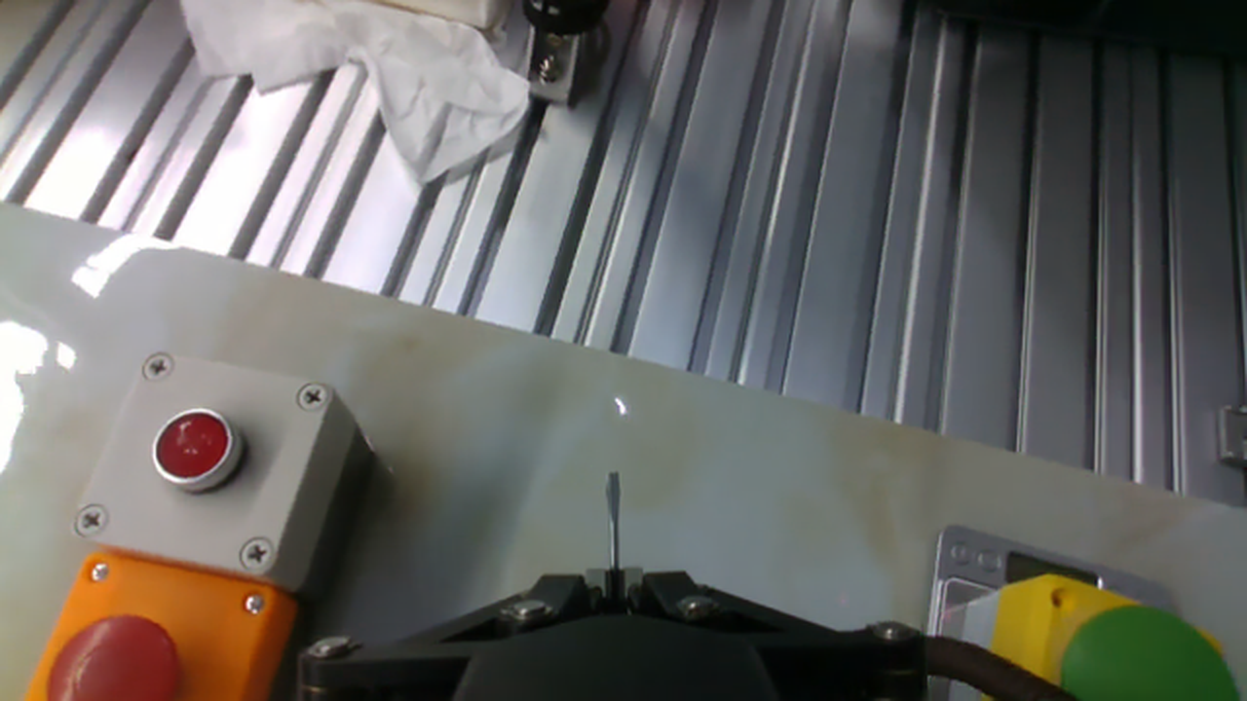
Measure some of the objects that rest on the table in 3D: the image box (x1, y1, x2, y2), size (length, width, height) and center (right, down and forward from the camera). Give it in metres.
1. gray electronic device: [74, 354, 372, 598], [0.072, 0.071, 0.093], [-0.150, 0.052, 0.347] m

